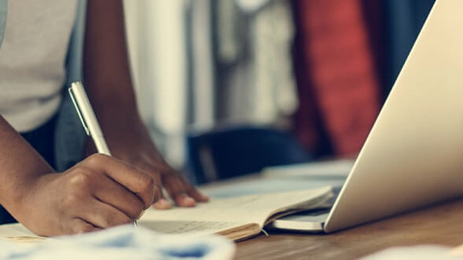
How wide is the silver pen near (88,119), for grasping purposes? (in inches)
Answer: 0.5 inches
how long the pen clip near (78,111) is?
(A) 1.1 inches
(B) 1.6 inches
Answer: (B)
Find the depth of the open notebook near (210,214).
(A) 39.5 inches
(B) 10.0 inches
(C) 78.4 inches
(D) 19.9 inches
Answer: (A)
